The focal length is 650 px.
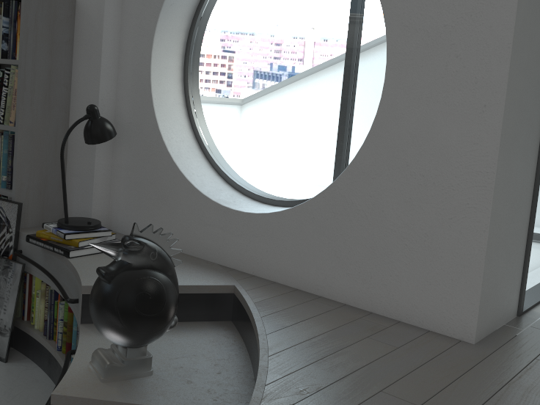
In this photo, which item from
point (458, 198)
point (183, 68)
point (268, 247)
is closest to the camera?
point (458, 198)

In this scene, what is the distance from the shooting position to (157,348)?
268 cm

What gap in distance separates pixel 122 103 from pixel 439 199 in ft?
6.56

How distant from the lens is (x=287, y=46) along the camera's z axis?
3300cm

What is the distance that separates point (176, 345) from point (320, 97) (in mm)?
20883

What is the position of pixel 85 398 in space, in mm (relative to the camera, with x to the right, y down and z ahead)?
(-624, 662, 2221)

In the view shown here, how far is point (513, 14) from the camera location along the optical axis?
2398 mm

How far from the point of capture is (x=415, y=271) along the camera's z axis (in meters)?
2.73

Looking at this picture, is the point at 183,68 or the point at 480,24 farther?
the point at 183,68

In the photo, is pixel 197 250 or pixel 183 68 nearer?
pixel 197 250

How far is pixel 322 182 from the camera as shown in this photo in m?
23.2

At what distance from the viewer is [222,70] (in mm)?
32825

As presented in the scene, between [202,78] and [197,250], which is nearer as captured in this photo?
[197,250]

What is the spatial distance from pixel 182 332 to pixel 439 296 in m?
1.11

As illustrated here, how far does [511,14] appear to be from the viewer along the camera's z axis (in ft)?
7.88

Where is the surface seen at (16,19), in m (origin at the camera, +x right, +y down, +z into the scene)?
(-1.45, -1.05, 3.62)

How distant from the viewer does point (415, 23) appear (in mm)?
2632

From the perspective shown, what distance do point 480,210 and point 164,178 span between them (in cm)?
176

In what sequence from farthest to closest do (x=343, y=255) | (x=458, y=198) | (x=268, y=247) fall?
(x=268, y=247) → (x=343, y=255) → (x=458, y=198)

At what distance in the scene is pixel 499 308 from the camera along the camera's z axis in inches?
110

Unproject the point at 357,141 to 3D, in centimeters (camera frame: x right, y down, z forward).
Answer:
(533, -369, 3966)

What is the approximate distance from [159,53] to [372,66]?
36.8 meters

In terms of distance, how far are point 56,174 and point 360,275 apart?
202 cm
